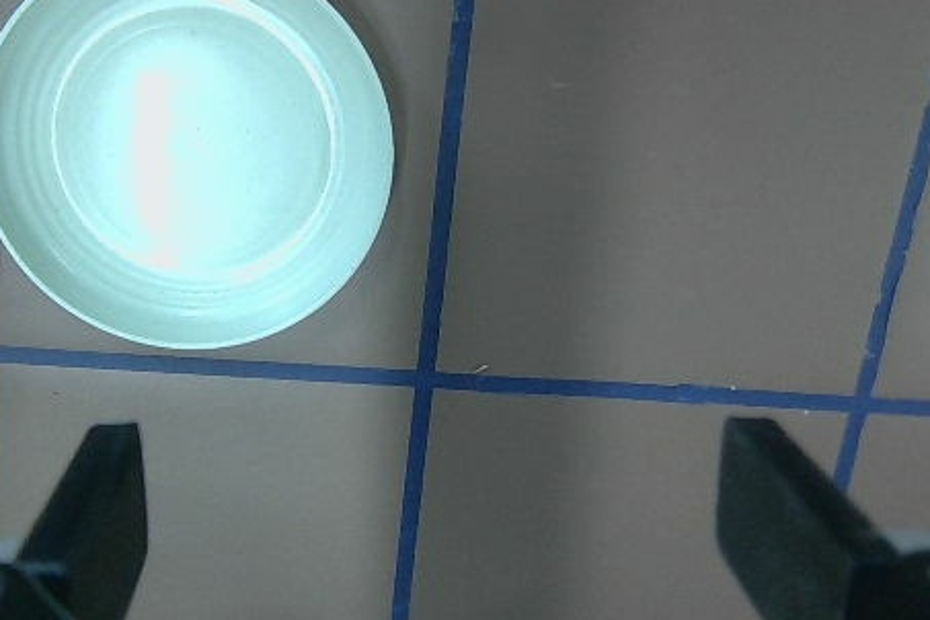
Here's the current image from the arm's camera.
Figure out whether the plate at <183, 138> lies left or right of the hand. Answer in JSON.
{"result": "left"}

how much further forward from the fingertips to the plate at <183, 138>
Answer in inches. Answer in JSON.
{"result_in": 12.4}

